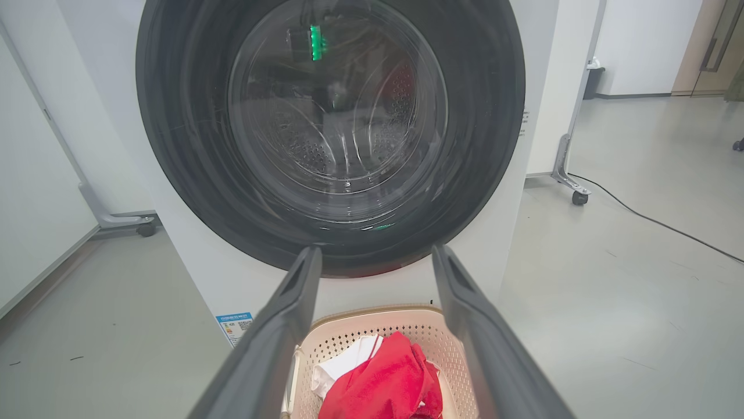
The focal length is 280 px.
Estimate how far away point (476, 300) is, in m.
0.073
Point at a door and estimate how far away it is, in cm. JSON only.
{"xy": [191, 146], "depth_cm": 33.3}
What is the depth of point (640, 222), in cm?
89.3
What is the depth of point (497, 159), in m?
0.378
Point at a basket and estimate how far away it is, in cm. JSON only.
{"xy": [343, 334], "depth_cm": 49.4}
